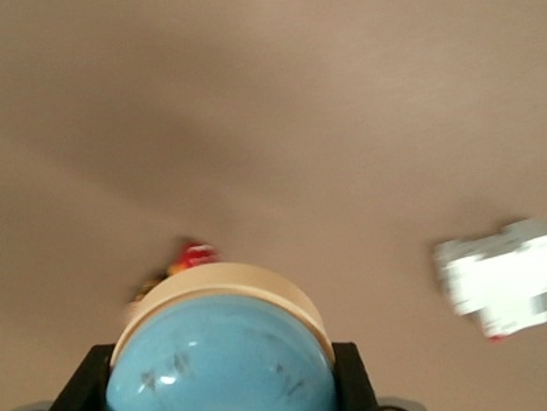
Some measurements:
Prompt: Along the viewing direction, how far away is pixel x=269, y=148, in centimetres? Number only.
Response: 38.7

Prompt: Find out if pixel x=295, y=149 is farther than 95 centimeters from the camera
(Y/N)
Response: N.

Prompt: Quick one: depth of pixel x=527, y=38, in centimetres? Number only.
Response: 36.0

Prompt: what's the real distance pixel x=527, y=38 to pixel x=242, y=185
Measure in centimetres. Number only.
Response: 22.5

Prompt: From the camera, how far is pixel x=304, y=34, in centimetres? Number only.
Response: 36.3

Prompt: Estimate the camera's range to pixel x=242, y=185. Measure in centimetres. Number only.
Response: 39.6

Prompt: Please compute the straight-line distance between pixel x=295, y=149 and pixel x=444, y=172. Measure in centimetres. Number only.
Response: 11.0

